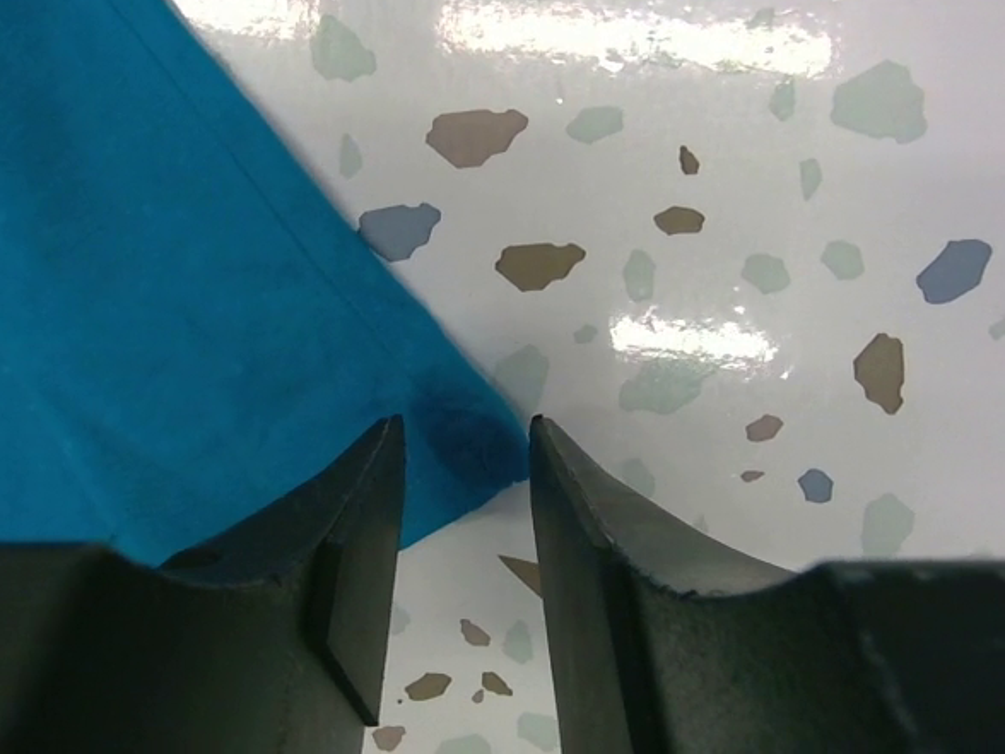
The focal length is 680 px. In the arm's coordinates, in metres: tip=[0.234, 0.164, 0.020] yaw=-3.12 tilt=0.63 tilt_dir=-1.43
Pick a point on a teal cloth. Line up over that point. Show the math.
Teal cloth: at (159, 330)
Going straight down, the gripper lands at: (470, 416)
Error right in the picture ≈ -0.074 m
Error up in the picture ≈ 0.020 m
Picture right, in the arm's axes = (cos(yaw), sin(yaw)) = (cos(-3.12), sin(-3.12)) = (-1.000, -0.022)
Picture up, in the arm's axes = (-sin(yaw), cos(yaw)) = (0.022, -1.000)
Move = error right * picture right + error up * picture up = -0.074 * (-1.000, -0.022) + 0.020 * (0.022, -1.000) = (0.074, -0.018) m
Target = tip + move = (0.234, 0.164) + (0.074, -0.018) = (0.308, 0.146) m
Length of the move = sqrt(0.074^2 + (-0.018)^2) = 0.076 m
Lined up already (within 0.02 m)? 0.076 >= 0.02, so no
